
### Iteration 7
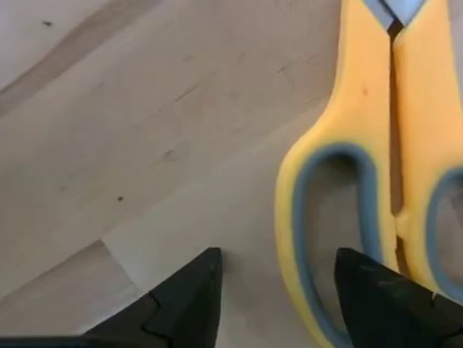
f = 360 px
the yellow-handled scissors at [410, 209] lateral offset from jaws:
right by 1.2 inches

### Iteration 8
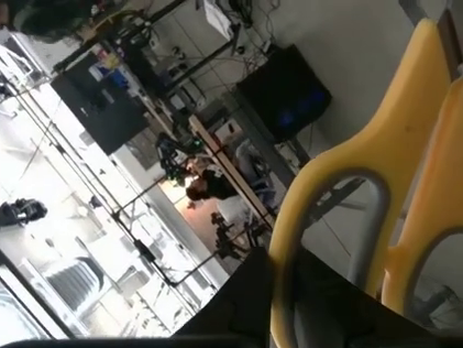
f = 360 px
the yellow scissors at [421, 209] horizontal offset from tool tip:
right by 1.4 inches
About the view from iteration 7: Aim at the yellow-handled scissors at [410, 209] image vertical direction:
up
